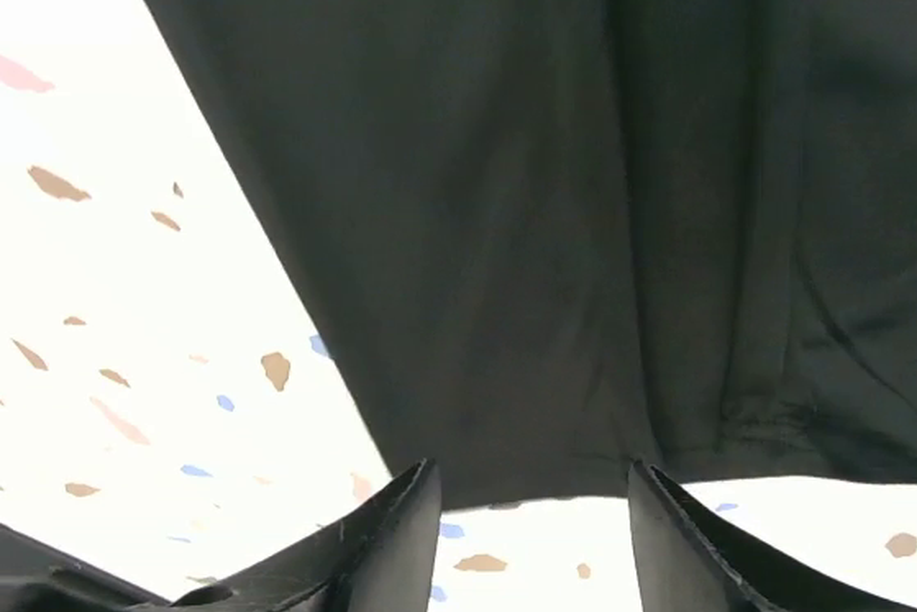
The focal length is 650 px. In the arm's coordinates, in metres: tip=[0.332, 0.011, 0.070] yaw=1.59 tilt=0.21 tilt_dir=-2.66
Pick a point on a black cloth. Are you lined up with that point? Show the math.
Black cloth: at (706, 233)
Spot straight below the gripper: (553, 320)
Gap right in the picture: about 0.041 m
Gap up in the picture: about 0.032 m
Picture right, in the arm's axes = (cos(yaw), sin(yaw)) = (cos(1.59), sin(1.59)) = (-0.019, 1.000)
Picture up, in the arm's axes = (-sin(yaw), cos(yaw)) = (-1.000, -0.019)
Move = gap right * picture right + gap up * picture up = 0.041 * (-0.019, 1.000) + 0.032 * (-1.000, -0.019) = (-0.033, 0.040) m
Goal = tip + move = (0.332, 0.011) + (-0.033, 0.040) = (0.299, 0.051) m
Length of the move = sqrt((-0.033)^2 + 0.040^2) = 0.052 m
Lined up (within 0.02 m)? 0.052 >= 0.02, so no
